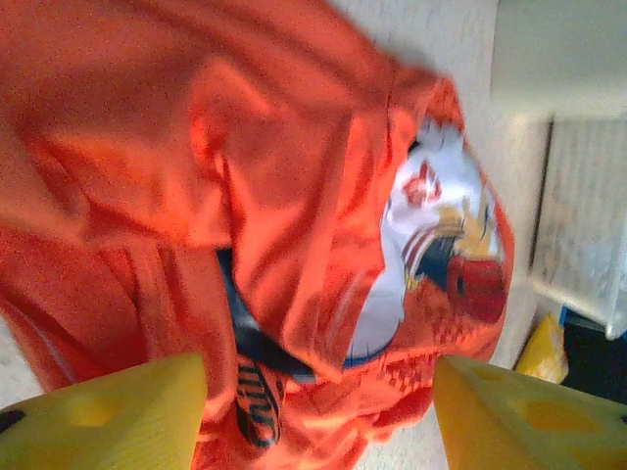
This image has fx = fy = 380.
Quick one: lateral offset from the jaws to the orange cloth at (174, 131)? Left 5.9 centimetres
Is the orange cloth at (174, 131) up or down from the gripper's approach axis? Up
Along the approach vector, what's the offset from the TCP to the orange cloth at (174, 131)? Approx. 8.8 centimetres
